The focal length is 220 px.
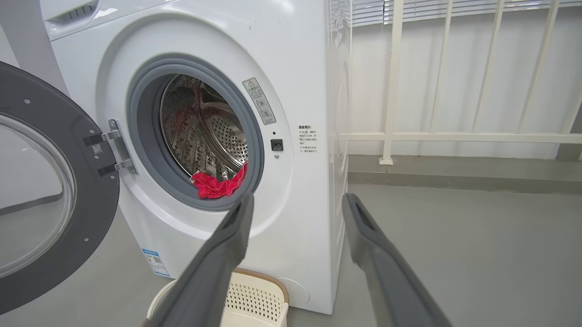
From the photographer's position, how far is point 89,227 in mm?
470

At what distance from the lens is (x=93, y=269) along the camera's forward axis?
0.792 metres

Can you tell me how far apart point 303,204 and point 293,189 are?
0.115 feet

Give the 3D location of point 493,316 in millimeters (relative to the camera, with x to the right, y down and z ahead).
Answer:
(489, 368, 495)

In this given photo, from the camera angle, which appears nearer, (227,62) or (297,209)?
(227,62)

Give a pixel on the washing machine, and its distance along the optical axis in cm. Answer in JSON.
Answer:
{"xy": [299, 81], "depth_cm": 33.4}

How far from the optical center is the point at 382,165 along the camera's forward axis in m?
1.208

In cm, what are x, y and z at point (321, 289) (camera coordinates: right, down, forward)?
(7.3, 28.5, 49.2)

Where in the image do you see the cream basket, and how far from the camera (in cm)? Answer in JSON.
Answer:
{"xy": [255, 301], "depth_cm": 54.1}

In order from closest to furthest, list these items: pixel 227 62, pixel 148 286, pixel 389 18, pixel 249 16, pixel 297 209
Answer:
pixel 249 16 → pixel 227 62 → pixel 297 209 → pixel 148 286 → pixel 389 18

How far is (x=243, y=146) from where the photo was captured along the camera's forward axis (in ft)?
2.660

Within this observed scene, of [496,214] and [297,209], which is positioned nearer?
[297,209]

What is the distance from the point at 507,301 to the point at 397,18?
1.045 m

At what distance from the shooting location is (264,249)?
0.496 meters

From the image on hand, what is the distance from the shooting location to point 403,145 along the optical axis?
1275 mm

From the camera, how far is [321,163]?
1.236ft

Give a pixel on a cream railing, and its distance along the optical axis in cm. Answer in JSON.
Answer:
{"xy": [454, 136], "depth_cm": 105.7}

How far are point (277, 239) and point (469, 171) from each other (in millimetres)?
1137

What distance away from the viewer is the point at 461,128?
1.092m

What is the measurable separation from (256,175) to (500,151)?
137.3 centimetres
